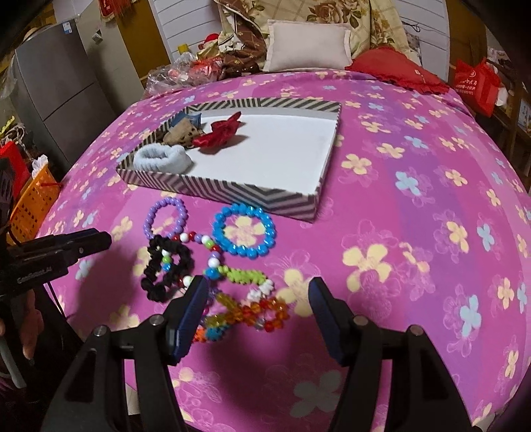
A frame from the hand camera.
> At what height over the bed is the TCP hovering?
3.1 centimeters
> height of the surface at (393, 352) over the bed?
6.8 centimeters
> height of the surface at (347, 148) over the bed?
0.0 centimeters
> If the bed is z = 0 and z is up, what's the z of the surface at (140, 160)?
4.9 centimeters
